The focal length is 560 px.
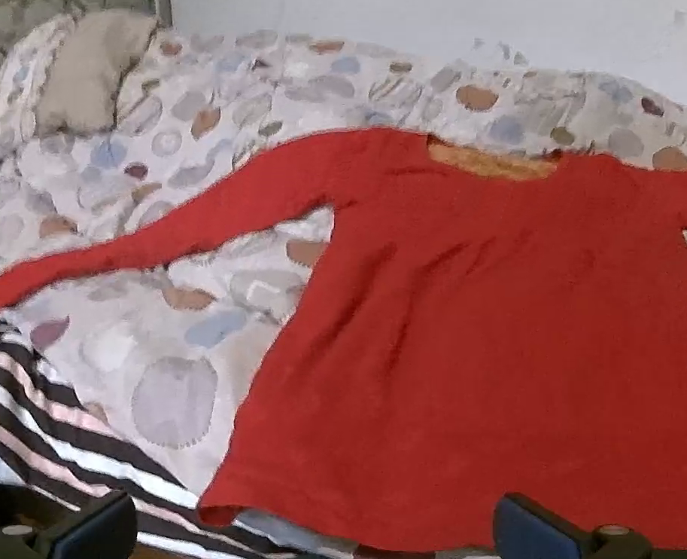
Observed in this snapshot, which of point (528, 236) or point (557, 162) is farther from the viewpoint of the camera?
point (557, 162)

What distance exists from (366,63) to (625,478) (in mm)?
797

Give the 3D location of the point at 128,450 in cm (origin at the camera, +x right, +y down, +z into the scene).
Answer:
(-15.5, 12.0, 36.6)

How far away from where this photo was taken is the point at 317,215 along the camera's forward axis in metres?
0.580

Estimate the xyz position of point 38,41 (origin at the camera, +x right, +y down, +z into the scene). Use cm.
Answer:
(-56.4, -47.7, 88.2)

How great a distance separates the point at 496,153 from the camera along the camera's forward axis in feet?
2.334

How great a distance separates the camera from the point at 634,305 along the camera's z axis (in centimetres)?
37.0

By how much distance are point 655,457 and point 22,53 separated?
111.4 centimetres

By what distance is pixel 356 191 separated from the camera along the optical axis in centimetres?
57.6

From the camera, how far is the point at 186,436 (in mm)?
342

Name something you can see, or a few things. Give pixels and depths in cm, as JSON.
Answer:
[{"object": "black-and-white striped sheet", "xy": [24, 397], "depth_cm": 40.9}]

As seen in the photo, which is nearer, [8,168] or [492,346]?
[492,346]

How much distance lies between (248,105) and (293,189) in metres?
0.241

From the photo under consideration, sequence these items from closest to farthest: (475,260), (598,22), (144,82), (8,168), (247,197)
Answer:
(475,260) < (247,197) < (8,168) < (144,82) < (598,22)

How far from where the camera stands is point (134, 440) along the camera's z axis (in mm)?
350

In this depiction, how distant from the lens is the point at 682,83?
53.87 inches

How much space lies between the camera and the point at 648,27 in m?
1.343

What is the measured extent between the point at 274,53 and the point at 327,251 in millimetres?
599
